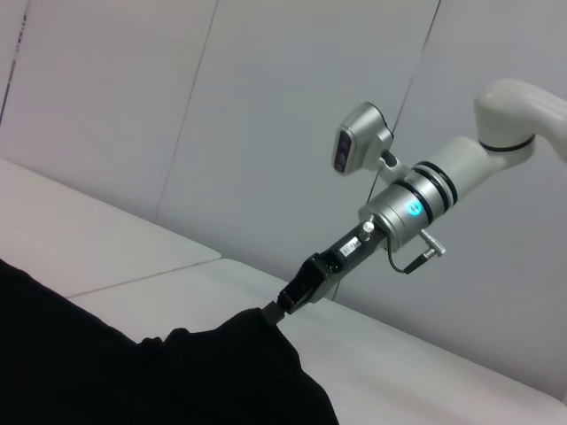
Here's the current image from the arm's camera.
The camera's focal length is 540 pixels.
[request] Could you tell me how far apart the spot at 184,303 and the spot at 275,224 really are? A rough figure will do. Use a full sentence.
[reply] The distance separating the spot at 184,303 and the spot at 275,224 is roughly 297mm.
[request] Pick the farther one: the spot at 184,303 or the spot at 359,22. Use a full sentence.
[reply] Comparing how far the spot at 184,303 and the spot at 359,22 are from the camera, the farther is the spot at 359,22.
[request] What's the z-distance of the spot at 237,76 from the camera? A rough figure will do. Use a full sentence.
[reply] The spot at 237,76 appears at a camera distance of 920mm.
[request] Depth estimate for the spot at 356,324, please. A rough figure will do. Use a full sentence.
[reply] The distance from the camera to the spot at 356,324 is 802mm.
[request] How much distance separates the camera from the spot at 275,224? A rough figure will do. Use a full sentence.
[reply] In this image, the depth of the spot at 275,224 is roughly 922mm.
[request] Guess how far the spot at 284,57 is from the lens. A rough figure will do. Use a full sentence.
[reply] The range from the camera to the spot at 284,57 is 896mm.
[request] How far is the spot at 234,107 from where the picture was taken? A rough figure will do. Use a full sentence.
[reply] From the lens, the spot at 234,107 is about 926mm away.
